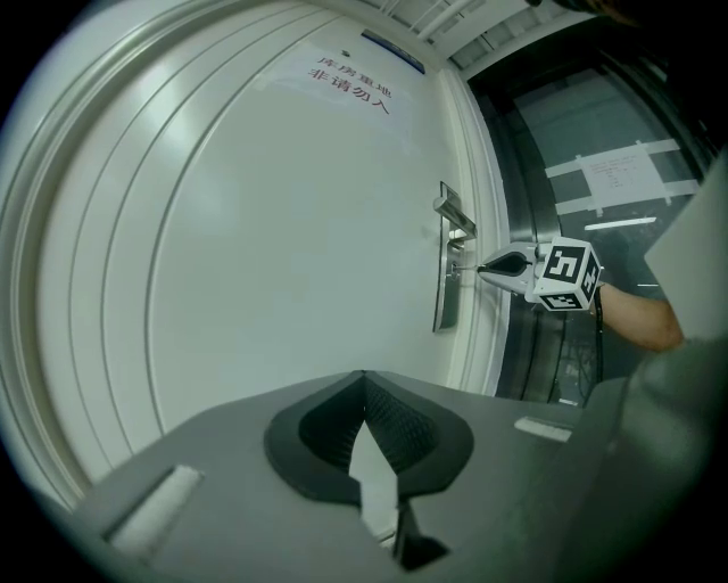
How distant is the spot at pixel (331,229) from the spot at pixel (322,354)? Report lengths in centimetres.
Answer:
16.5 centimetres
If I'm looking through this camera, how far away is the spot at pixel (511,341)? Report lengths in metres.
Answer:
0.450 metres
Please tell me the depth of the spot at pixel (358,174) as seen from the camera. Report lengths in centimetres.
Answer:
23.8 centimetres
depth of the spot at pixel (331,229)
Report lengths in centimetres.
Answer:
21.8 centimetres
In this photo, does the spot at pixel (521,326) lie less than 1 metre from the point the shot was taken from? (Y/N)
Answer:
Y
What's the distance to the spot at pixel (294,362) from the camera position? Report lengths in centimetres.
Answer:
19.3 centimetres
